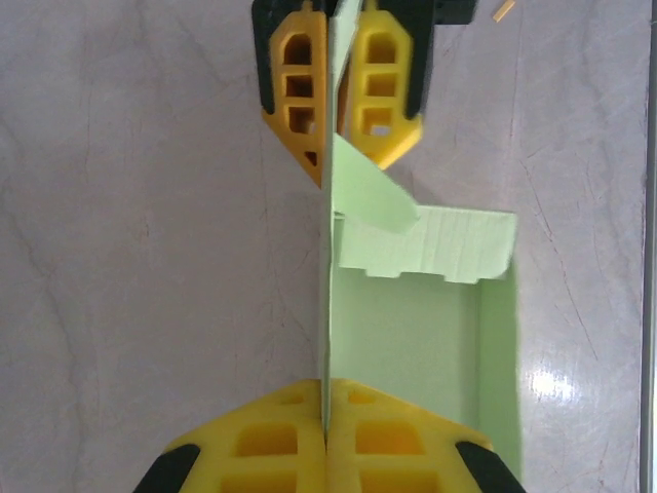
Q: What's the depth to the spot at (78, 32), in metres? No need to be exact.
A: Roughly 0.28 m.
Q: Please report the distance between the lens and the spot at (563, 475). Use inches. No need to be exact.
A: Somewhere near 10 in.
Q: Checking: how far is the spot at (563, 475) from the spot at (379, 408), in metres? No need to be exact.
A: 0.25 m or so.
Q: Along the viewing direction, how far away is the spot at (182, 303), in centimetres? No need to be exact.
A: Its depth is about 26 cm.
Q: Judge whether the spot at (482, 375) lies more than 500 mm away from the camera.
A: No.
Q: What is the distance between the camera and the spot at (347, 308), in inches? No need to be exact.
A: Somewhere near 10 in.
